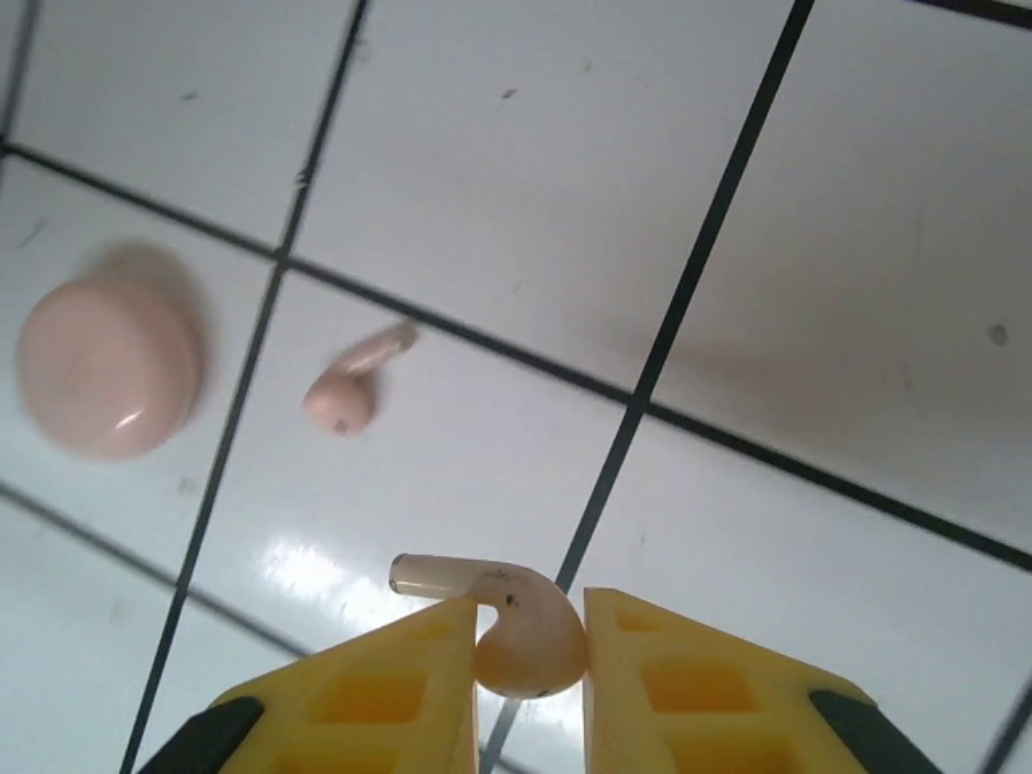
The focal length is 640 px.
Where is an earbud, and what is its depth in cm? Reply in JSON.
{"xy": [523, 642], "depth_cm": 8.5}
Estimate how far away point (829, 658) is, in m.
0.143
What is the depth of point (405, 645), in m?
0.074
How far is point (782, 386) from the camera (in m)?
0.141
